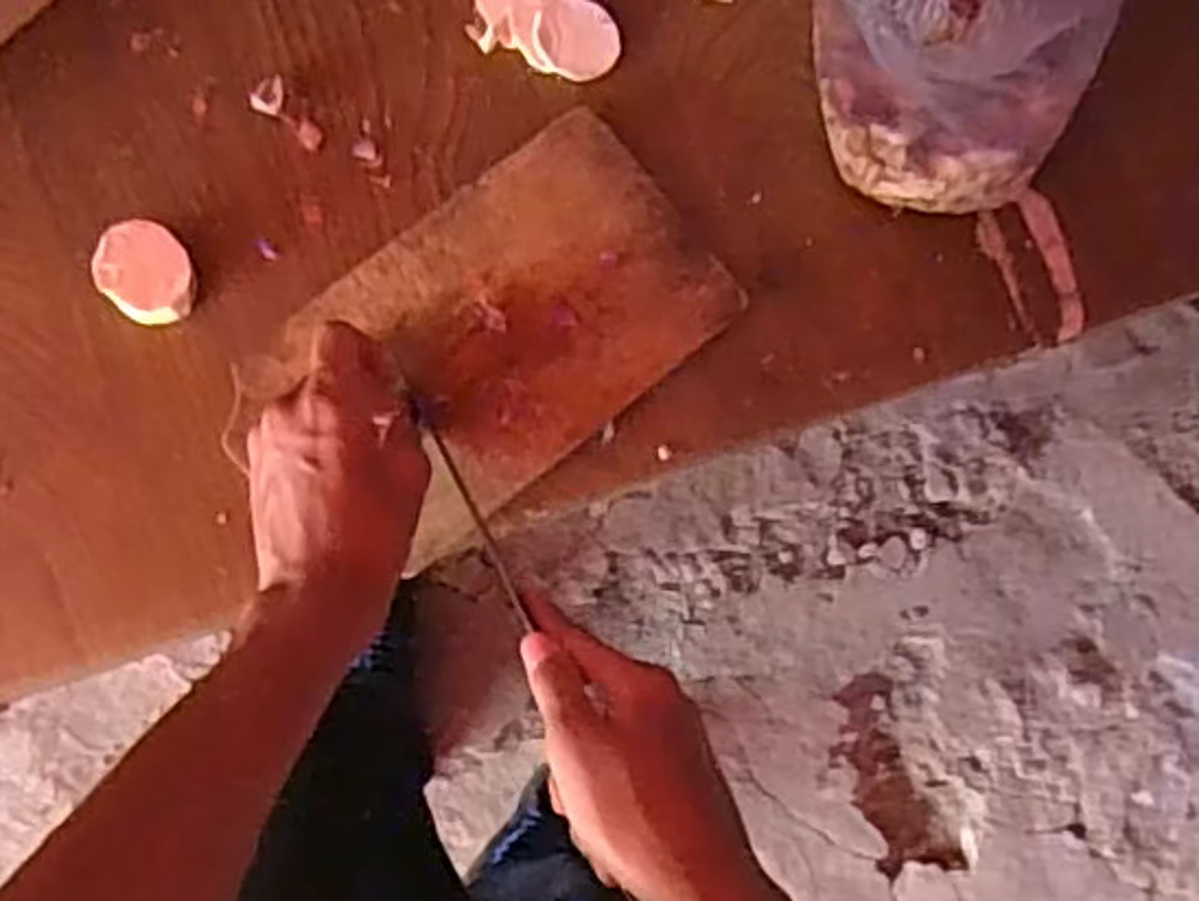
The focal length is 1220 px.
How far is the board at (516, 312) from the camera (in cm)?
60.1
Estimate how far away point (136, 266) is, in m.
0.573
